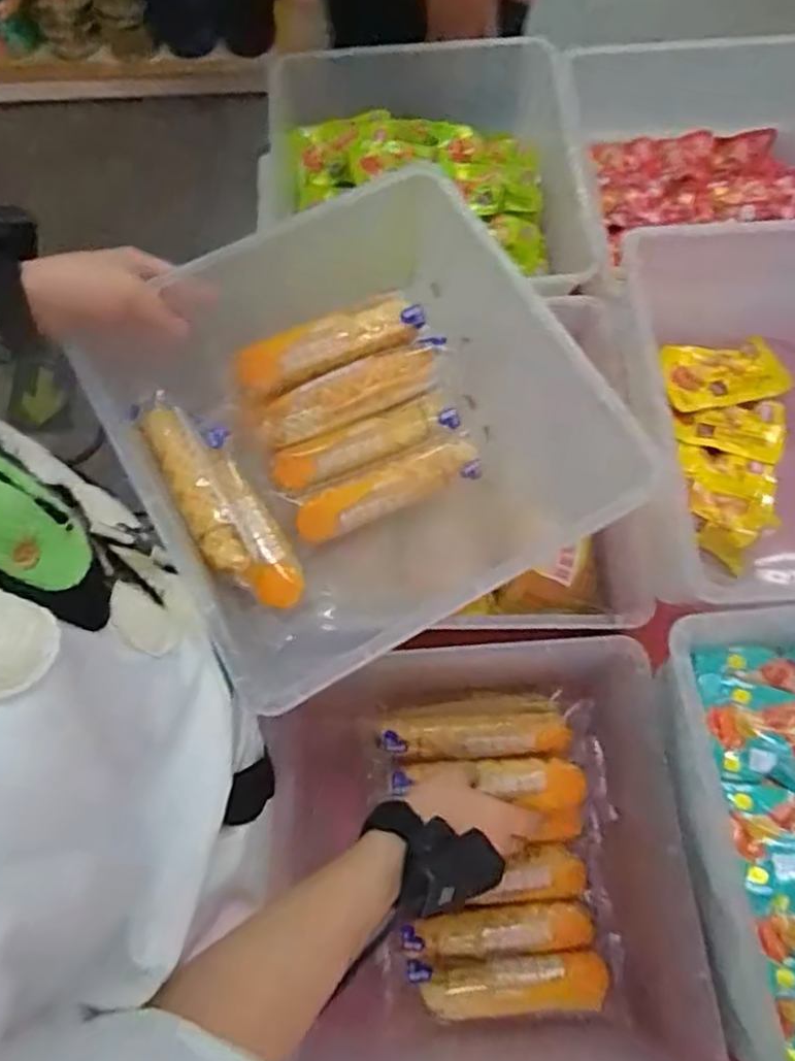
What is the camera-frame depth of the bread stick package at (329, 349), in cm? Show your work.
Edges: (236, 386), (420, 307)
True size parallel to the image plane: about 15.6 cm
Size in the image = sqrt((420 - 236)^2 + (386 - 307)^2) = 200 px
Focal length: about 740 px
Distance from the camera = focal length * true size / size in the image = 740 * 15.6 / 200 = 57.7 cm
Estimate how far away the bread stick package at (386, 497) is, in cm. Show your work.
Edges: (296, 531), (476, 450)
True size parallel to the image plane: about 15.2 cm
Size in the image = sqrt((476 - 296)^2 + (531 - 450)^2) = 197 px
Distance from the camera = focal length * true size / size in the image = 740 * 15.2 / 197 = 57.1 cm
